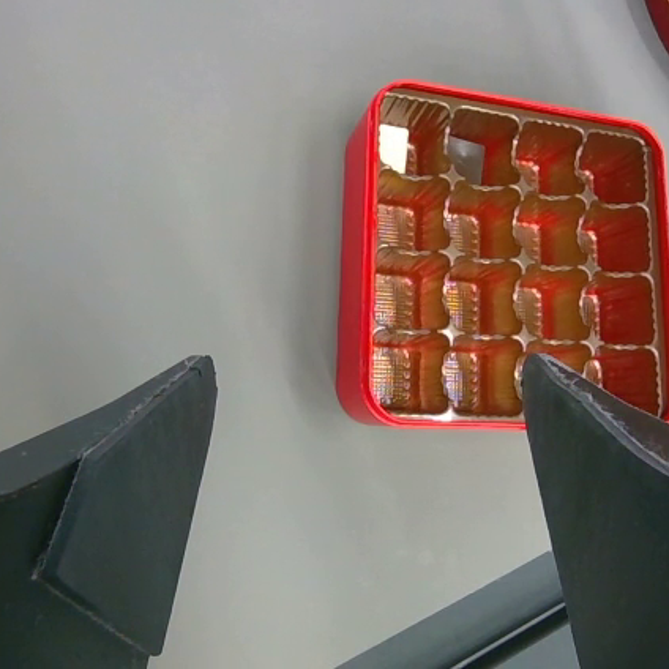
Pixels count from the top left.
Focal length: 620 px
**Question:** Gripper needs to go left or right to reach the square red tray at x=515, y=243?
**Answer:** For the square red tray at x=515, y=243, it's right.

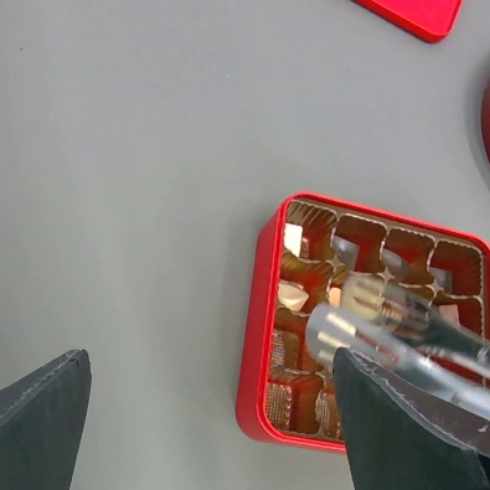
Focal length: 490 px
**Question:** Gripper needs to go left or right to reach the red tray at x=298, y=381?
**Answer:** For the red tray at x=298, y=381, it's right.

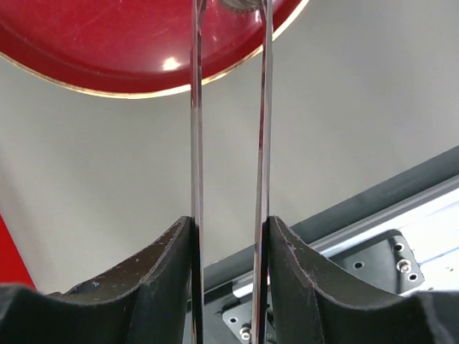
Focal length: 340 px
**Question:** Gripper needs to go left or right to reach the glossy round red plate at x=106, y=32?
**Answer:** For the glossy round red plate at x=106, y=32, it's left.

